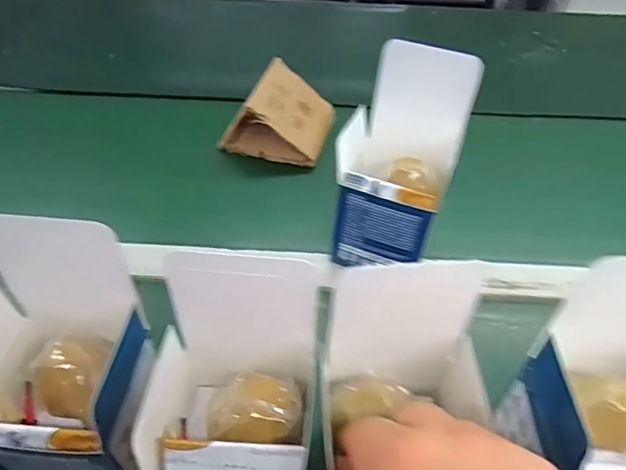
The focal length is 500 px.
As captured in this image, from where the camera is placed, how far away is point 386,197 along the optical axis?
0.409 metres

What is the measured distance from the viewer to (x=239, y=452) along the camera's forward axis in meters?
0.270

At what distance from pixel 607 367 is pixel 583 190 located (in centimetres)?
61.5

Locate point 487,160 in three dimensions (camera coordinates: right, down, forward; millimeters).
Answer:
(327, -139, 935)

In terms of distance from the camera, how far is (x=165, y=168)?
4.391 ft

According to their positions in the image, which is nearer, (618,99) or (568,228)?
(618,99)

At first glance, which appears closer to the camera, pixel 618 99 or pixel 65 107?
pixel 618 99

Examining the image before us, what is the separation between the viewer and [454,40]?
876 mm

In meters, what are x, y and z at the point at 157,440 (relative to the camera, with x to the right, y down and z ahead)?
(-0.084, 0.111, 0.270)

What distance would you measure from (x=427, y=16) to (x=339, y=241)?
596 millimetres

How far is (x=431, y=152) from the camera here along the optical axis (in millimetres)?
442

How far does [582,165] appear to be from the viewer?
0.856m

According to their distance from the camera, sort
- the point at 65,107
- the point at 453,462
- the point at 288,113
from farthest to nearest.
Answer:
the point at 65,107, the point at 288,113, the point at 453,462

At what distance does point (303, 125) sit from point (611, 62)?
1.820 ft

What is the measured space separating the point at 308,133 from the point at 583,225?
57.8cm

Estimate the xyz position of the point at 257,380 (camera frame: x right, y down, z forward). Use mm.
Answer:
(-34, 87, 301)

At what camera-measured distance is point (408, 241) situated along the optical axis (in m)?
0.422

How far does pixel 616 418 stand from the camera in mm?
296

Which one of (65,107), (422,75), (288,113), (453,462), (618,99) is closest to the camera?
(453,462)

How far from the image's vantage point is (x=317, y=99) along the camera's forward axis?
59.5 cm

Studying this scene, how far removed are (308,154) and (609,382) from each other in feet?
1.212

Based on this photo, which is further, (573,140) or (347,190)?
(573,140)
